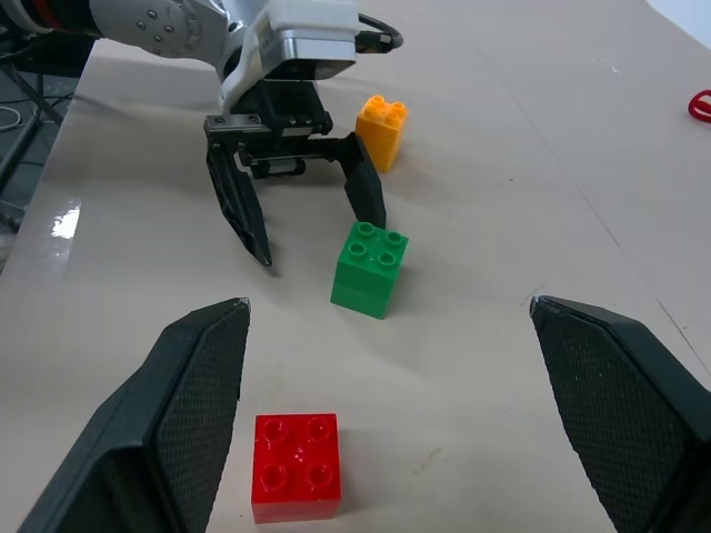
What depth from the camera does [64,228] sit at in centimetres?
23.9

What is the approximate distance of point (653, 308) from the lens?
265mm

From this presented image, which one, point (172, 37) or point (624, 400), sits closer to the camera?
point (624, 400)

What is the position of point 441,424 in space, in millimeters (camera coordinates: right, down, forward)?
(41, 71, 197)

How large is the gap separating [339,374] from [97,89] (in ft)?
0.934

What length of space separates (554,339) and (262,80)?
20.2 cm

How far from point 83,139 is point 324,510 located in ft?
0.896

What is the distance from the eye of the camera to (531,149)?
0.359 meters

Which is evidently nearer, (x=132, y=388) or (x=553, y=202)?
(x=132, y=388)

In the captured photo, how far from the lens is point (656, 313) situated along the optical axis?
0.262 meters

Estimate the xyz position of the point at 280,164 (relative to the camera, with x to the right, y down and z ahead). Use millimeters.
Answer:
(-44, -64, 275)

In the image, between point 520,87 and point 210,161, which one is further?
point 520,87

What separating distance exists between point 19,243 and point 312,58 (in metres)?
0.182

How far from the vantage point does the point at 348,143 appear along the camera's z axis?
27.1cm

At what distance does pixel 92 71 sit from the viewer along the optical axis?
338mm

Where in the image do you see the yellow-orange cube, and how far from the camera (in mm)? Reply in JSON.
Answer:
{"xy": [382, 129], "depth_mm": 286}

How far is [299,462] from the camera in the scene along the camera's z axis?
150mm

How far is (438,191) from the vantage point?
306mm
